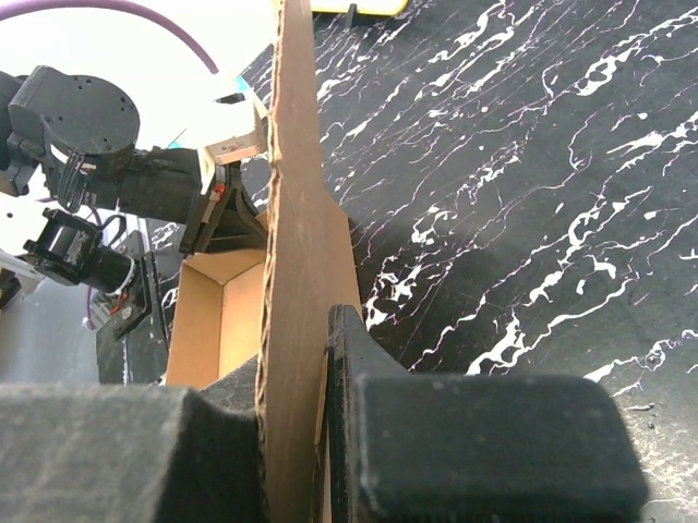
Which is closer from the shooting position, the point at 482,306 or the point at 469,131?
the point at 482,306

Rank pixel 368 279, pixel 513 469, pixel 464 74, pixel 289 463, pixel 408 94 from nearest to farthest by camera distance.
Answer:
pixel 513 469 → pixel 289 463 → pixel 368 279 → pixel 464 74 → pixel 408 94

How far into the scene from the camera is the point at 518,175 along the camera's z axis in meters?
0.364

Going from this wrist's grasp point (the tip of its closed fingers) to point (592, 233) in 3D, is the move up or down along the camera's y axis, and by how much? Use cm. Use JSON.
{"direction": "up", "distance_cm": 4.0}

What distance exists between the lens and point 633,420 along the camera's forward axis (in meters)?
0.032

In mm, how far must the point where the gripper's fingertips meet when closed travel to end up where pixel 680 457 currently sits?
220

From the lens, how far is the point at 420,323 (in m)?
0.351

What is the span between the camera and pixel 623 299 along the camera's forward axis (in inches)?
10.97

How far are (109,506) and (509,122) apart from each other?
428mm

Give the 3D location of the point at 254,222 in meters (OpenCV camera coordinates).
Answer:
(-0.094, -0.042, 0.426)

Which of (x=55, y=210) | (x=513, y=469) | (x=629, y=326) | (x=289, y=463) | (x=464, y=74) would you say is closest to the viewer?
(x=513, y=469)

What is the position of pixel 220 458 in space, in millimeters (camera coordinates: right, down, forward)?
(-15, 22, 49)

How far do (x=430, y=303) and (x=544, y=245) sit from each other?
3.88 inches

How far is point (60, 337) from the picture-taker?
69.7cm

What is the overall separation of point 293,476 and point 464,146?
0.385m

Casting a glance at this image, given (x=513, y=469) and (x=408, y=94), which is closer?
(x=513, y=469)

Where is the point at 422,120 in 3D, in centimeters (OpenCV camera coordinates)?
(7.8, -15.6, 46.0)

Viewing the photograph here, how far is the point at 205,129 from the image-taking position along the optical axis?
0.325 meters

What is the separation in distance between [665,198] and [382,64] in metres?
0.376

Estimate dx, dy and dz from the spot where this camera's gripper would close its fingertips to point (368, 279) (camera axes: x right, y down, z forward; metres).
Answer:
(0.025, -0.004, 0.252)

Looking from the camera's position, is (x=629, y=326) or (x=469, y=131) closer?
(x=629, y=326)

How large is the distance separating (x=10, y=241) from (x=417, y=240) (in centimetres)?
47.7

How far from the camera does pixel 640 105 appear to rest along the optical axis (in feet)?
1.092

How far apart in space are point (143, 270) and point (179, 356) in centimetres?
27.6

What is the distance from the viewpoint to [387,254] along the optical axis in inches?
15.84

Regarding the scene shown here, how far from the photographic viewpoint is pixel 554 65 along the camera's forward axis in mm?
397

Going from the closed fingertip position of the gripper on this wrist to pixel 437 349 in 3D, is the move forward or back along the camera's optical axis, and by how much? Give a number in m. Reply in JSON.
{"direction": "forward", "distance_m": 0.183}
